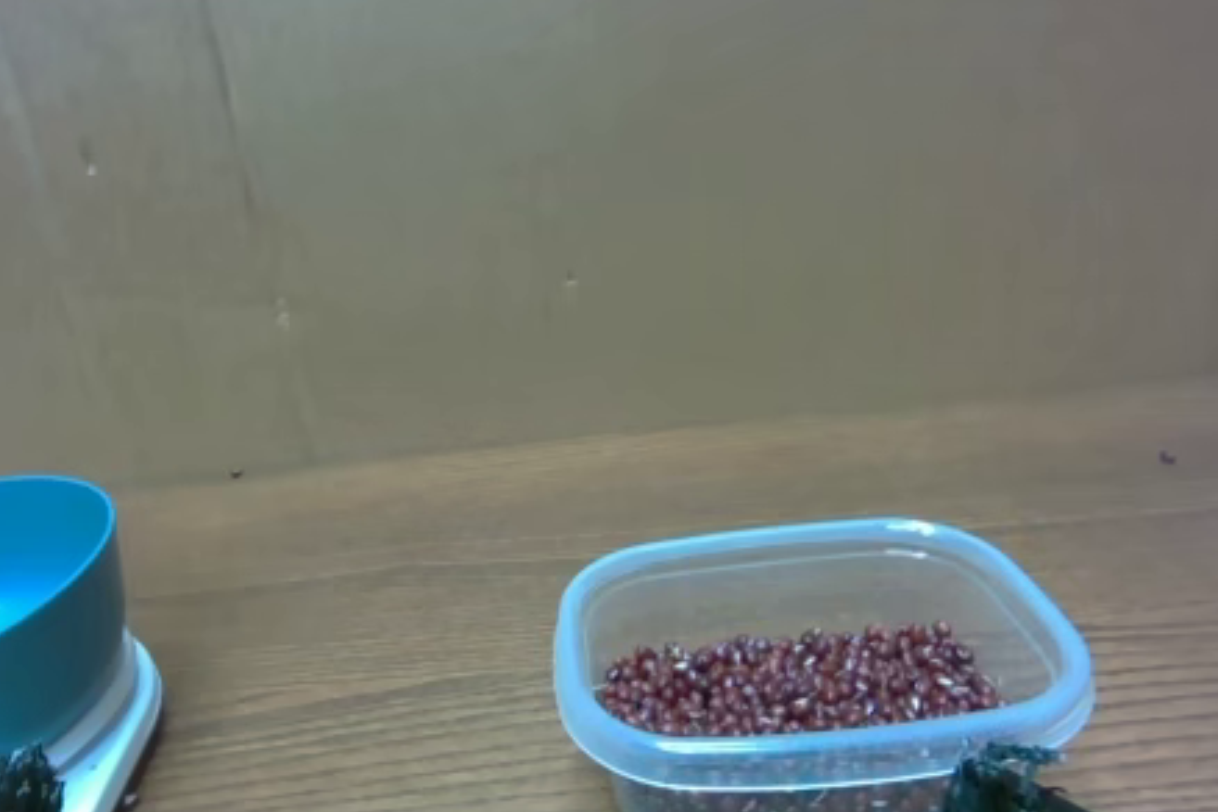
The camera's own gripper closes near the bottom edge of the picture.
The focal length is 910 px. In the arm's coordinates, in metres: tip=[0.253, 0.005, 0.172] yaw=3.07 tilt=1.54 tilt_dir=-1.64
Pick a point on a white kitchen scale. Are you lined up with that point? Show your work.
White kitchen scale: pixel (95, 754)
Where the gripper would land if lowered straight down: below the picture
Error right in the picture ≈ -0.186 m
Error up in the picture ≈ 0.201 m
Picture right, in the arm's axes = (cos(yaw), sin(yaw)) = (cos(3.07), sin(3.07)) = (-0.997, 0.072)
Picture up, in the arm's axes = (-sin(yaw), cos(yaw)) = (-0.072, -0.997)
Move = error right × picture right + error up × picture up = -0.186 × (-0.997, 0.072) + 0.201 × (-0.072, -0.997) = (0.171, -0.214) m
New position = tip + move = (0.253, 0.005) + (0.171, -0.214) = (0.424, -0.209) m
Distance to move = √(0.171² + (-0.214)²) = 0.274 m
Lined up (within 0.02 m)? 0.274 ≥ 0.02, so no
